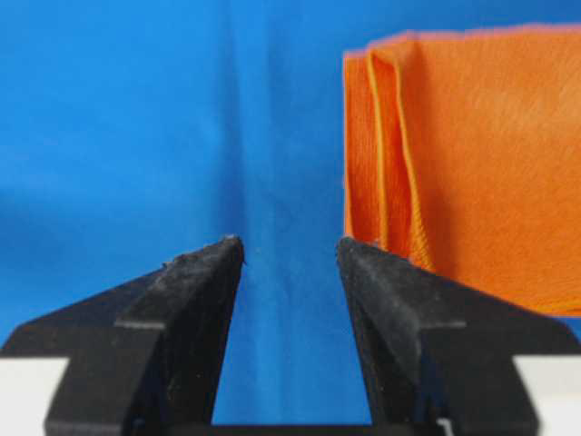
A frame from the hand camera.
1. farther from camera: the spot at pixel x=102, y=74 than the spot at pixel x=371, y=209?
Yes.
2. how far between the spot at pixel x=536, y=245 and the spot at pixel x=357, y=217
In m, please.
0.087 m.
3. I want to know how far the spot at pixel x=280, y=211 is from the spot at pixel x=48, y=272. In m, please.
0.133 m.
